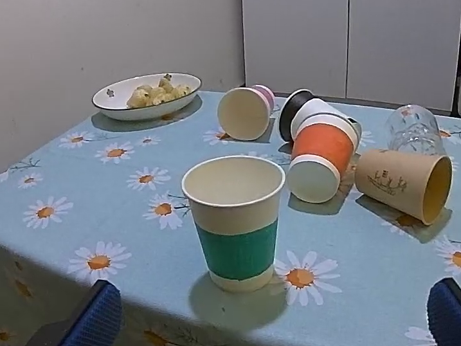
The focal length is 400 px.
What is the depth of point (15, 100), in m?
0.749
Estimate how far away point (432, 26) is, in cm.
151.7
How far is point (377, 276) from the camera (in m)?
0.319
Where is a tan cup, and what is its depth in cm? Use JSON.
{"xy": [406, 181], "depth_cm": 35.9}
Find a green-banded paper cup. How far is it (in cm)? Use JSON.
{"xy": [231, 193], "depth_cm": 31.4}
